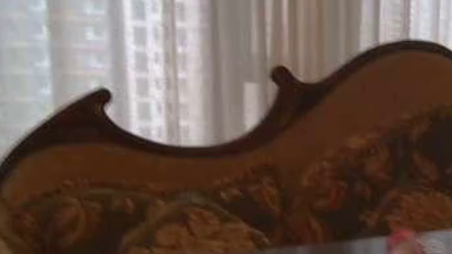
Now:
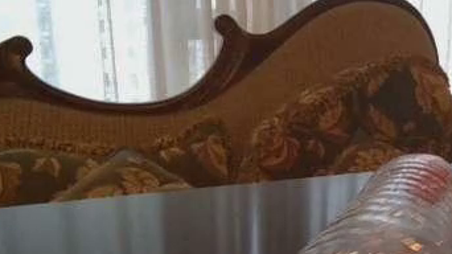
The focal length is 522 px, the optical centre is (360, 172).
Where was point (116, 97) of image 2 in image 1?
[182, 141]
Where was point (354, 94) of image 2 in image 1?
[399, 140]
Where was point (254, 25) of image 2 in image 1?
[305, 75]
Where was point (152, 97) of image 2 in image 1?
[213, 140]
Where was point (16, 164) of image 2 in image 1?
[97, 203]
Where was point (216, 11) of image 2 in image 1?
[271, 60]
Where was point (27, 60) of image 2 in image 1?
[107, 108]
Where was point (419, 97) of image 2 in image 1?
out of view
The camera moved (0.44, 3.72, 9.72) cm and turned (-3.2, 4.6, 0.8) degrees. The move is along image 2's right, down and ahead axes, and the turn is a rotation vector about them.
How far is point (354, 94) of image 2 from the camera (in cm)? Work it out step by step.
Match in image 1: (399, 140)
Lens distortion: small
Without the rotation = (399, 140) rotated by (3.2, -4.6, -0.8) degrees = (356, 110)
Disparity in y = 110 - 94 = 16 px
Pixels from centre = 110 - 172 = -62 px
Depth = (focal length * move down - pixels from centre * move ahead) / disparity = (522 * 3.72 - (-62) * 9.72) / 16 = (1941.84 - (-602.64)) / 16 = 2544.48 / 16 = 159.0 cm
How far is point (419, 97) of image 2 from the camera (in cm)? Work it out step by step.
Match in image 1: out of view, so can't triangulate
Depth ≈ 162.7 cm
